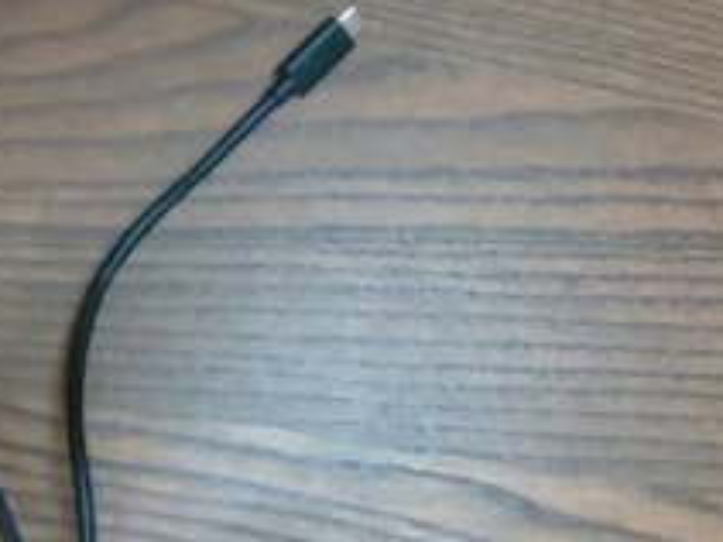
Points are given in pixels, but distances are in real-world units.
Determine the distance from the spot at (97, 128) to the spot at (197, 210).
3.6cm.
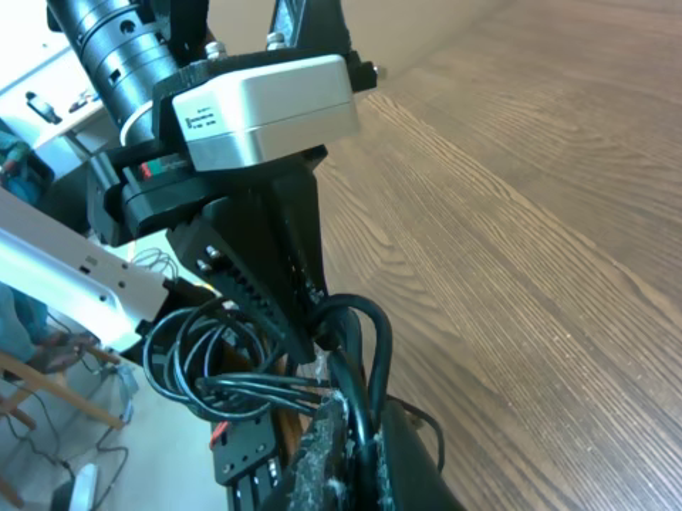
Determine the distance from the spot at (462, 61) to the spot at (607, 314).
62.1cm.
